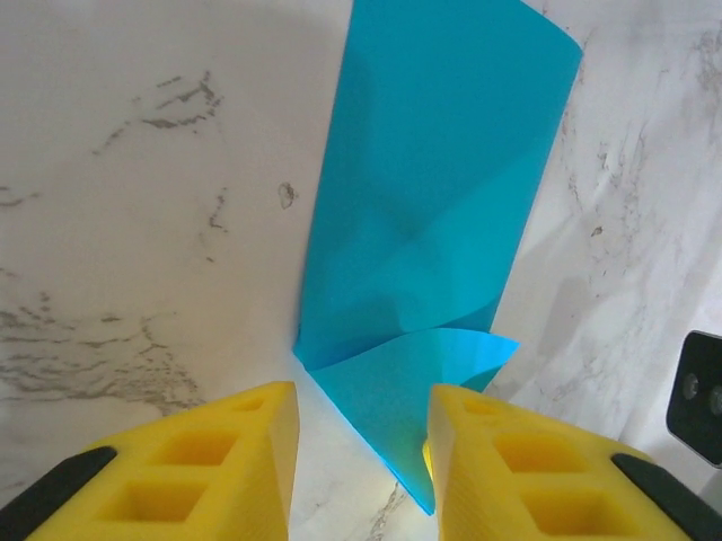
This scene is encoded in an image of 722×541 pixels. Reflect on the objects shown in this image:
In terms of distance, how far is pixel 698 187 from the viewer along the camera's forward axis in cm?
39.9

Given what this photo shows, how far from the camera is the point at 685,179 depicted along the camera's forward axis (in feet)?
1.14

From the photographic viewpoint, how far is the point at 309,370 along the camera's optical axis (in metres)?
0.11

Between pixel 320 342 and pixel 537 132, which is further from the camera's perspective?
pixel 537 132

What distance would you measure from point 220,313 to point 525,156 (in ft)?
0.39

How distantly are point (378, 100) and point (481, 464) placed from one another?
7.7cm

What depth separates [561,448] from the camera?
0.217 feet

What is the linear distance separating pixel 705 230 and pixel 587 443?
58.1cm

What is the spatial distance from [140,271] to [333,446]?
0.270 feet

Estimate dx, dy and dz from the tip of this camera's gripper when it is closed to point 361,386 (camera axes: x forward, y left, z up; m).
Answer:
(0.034, 0.000, -0.005)

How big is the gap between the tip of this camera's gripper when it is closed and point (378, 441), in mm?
52

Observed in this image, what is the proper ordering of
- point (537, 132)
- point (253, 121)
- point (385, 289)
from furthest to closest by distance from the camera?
point (537, 132)
point (385, 289)
point (253, 121)

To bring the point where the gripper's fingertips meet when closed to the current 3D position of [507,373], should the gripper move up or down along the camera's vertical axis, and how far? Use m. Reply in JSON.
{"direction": "down", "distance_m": 0.021}

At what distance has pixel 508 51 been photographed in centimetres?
12.8

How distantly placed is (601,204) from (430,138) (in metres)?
0.15

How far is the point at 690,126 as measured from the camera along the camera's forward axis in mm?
307

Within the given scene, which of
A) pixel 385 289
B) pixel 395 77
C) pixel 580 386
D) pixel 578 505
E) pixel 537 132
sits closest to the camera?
pixel 578 505

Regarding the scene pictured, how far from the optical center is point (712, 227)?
1.754 ft

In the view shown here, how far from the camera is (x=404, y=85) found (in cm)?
10.4

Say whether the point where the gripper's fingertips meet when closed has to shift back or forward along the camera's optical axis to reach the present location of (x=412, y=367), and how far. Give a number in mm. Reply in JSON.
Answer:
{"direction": "forward", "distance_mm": 49}

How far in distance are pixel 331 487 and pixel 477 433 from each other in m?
0.09

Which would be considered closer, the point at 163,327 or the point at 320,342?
the point at 163,327

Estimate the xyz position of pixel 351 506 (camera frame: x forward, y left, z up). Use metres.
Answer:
(0.150, 0.003, -0.081)

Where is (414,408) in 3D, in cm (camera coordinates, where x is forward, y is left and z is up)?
(15.2, -1.9, -4.8)

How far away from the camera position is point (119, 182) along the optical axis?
6.9 cm

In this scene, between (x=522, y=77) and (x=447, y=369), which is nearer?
(x=522, y=77)

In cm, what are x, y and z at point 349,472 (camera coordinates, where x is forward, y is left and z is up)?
(14.2, 0.3, -6.6)
